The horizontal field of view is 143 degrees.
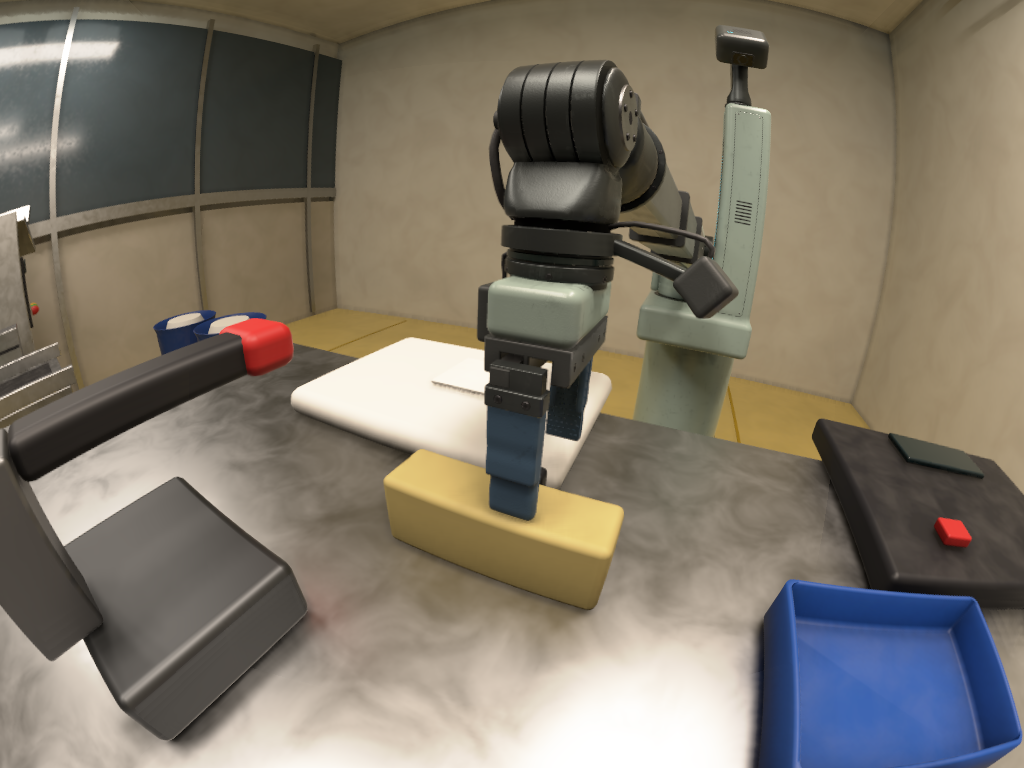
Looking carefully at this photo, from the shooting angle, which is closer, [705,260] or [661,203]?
[705,260]

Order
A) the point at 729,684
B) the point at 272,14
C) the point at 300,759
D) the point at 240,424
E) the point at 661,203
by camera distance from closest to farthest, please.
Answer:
the point at 300,759 → the point at 729,684 → the point at 661,203 → the point at 240,424 → the point at 272,14

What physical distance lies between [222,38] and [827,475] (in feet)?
14.850

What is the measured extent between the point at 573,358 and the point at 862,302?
349.8cm

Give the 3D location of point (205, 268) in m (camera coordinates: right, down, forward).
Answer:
(-2.660, -1.002, 2.782)

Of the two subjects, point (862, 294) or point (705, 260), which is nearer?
point (705, 260)

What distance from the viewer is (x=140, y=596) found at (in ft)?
0.470

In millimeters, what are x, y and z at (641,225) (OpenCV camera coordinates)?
(68, -83, 197)

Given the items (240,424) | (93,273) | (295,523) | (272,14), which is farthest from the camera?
(272,14)

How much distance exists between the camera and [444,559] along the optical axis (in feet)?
0.892

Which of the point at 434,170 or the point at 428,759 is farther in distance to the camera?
the point at 434,170

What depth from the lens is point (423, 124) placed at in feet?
10.741

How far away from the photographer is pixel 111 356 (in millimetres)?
2097

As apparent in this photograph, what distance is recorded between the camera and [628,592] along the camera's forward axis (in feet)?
0.828

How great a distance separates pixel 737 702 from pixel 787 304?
3270 mm

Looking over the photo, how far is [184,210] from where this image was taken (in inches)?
97.51

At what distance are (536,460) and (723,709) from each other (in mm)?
189

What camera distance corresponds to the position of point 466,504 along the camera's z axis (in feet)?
0.814

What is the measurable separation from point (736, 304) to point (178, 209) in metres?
3.877

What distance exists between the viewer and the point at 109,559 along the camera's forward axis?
156 mm

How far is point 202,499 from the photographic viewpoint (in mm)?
231

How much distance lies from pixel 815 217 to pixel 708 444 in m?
3.060

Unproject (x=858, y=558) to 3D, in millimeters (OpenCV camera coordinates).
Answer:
(311, 156, 252)
